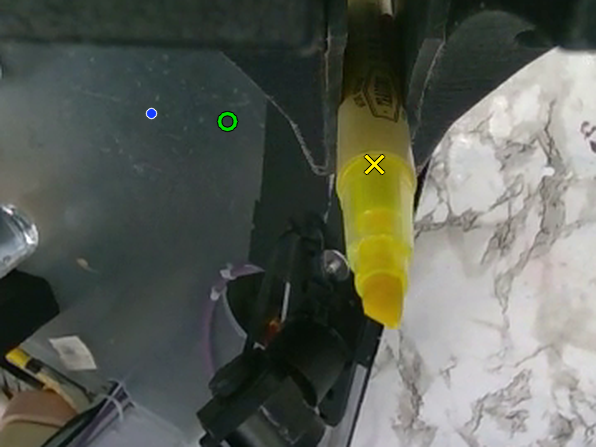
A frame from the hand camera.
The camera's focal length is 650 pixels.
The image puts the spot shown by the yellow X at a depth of 8.9 cm.
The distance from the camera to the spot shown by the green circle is 50.2 cm.
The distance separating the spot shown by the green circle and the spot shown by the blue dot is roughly 7.9 cm.
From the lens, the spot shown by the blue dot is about 54.2 cm away.
